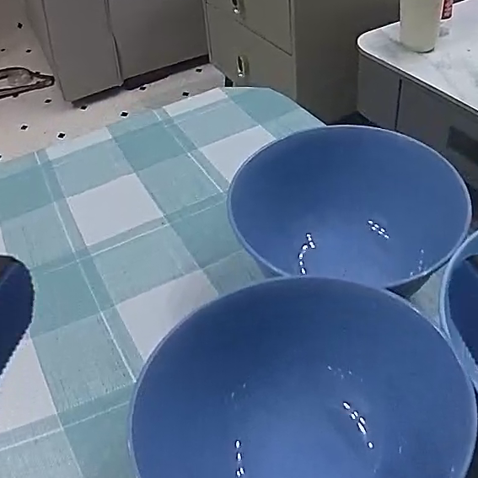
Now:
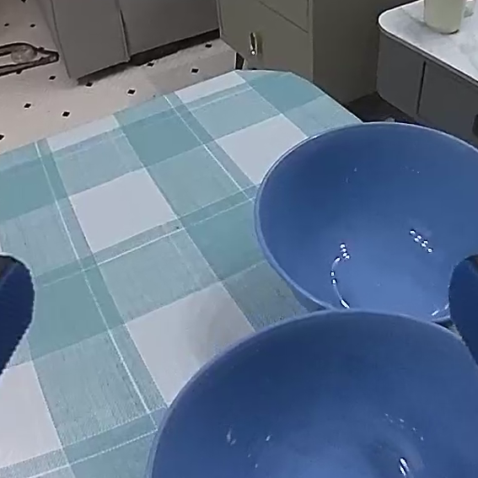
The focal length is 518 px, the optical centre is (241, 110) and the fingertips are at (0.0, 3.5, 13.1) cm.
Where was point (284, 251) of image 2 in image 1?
[257, 239]
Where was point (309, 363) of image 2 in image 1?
[271, 326]
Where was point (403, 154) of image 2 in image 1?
[363, 154]
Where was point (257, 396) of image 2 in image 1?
[225, 355]
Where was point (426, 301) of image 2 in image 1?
[384, 277]
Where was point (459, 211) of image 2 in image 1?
[415, 204]
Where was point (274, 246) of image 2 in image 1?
[247, 234]
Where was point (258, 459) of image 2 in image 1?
[228, 413]
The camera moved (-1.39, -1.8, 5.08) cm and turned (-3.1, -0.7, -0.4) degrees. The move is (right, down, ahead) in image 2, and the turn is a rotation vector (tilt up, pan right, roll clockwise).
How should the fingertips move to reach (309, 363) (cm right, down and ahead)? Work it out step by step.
Same point in image 1: (271, 326)
Lens distortion: too large to triangulate
Depth by eye ≈ 23.8 cm
Right of the camera ≈ 3.5 cm
Down from the camera ≈ 12.8 cm
From the fingertips = (right, down, depth) - fingertips = (3.5, 12.8, 23.8) - (0.0, 3.5, 13.1) = (3.5, 9.3, 10.7) cm
Between the fingers? no
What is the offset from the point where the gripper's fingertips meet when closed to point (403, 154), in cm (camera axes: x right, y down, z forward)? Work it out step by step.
Same point in image 1: (363, 154)
Lens distortion: too large to triangulate
Depth by eye ≈ 36.3 cm
Right of the camera ≈ 11.8 cm
Down from the camera ≈ 3.2 cm
From the fingertips = (right, down, depth) - fingertips = (11.8, 3.2, 36.3) - (0.0, 3.5, 13.1) = (11.8, -0.3, 23.2) cm
Between the fingers? no
